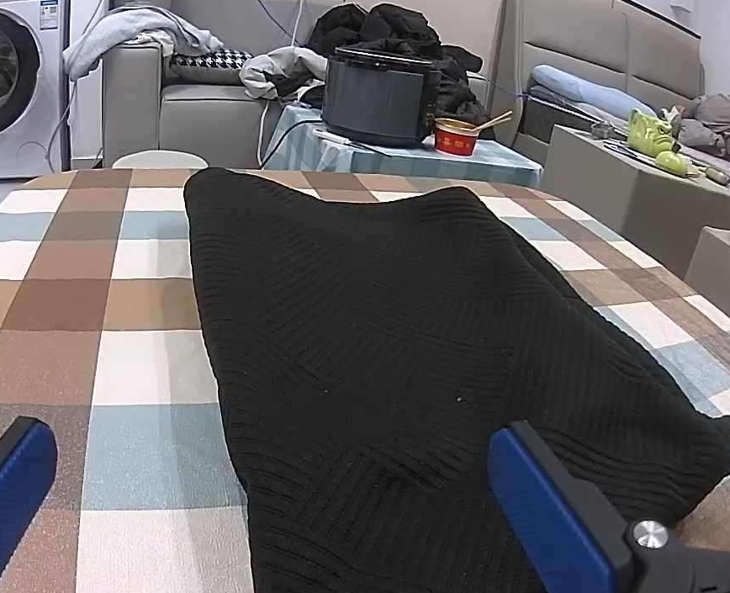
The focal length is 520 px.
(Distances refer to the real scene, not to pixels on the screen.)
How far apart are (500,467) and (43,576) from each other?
169 millimetres

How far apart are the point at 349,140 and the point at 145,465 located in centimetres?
124.3

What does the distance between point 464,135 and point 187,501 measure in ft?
4.49

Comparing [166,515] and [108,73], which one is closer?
[166,515]

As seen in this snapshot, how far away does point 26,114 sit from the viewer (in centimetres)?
182.8

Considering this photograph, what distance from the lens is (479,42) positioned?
130.28 inches

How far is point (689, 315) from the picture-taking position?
478 mm

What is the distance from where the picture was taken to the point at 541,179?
4.696 feet

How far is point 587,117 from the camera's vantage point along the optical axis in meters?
2.92

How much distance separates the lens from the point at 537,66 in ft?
10.88

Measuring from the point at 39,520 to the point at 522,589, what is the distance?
0.20 m

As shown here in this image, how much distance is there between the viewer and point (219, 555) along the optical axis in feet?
0.60

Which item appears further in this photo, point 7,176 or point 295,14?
point 295,14

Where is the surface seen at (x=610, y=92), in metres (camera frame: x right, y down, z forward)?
(1.732, -1.326, 3.053)

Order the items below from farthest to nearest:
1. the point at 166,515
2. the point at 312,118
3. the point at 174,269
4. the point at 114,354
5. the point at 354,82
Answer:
the point at 312,118 > the point at 354,82 > the point at 174,269 > the point at 114,354 > the point at 166,515

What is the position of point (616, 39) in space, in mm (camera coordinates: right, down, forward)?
(2086, -1933, 3387)

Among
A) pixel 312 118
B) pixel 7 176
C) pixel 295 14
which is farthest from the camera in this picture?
pixel 295 14

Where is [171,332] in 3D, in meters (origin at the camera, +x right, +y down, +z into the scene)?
(-0.121, 0.024, 0.309)

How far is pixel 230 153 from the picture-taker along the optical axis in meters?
1.95

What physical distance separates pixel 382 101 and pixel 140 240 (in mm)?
1029

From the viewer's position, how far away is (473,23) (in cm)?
323.4

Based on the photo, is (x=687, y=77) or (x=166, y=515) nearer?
(x=166, y=515)

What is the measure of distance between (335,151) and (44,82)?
1496mm
